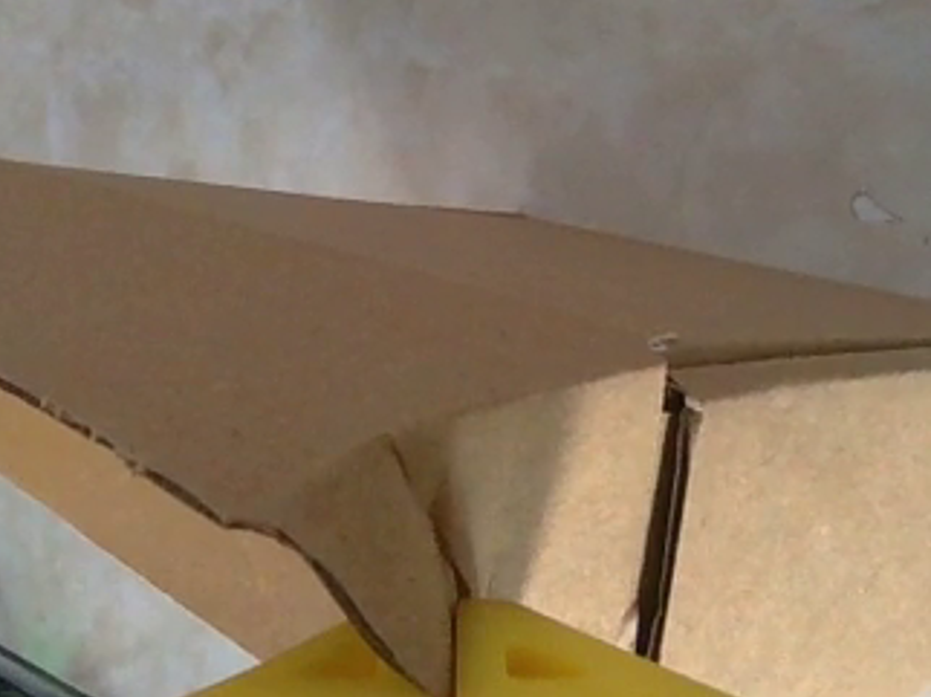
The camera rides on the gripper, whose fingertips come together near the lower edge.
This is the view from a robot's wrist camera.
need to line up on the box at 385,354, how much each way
Left: 1 cm, then up: 2 cm.
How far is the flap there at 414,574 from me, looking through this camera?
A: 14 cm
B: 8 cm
B
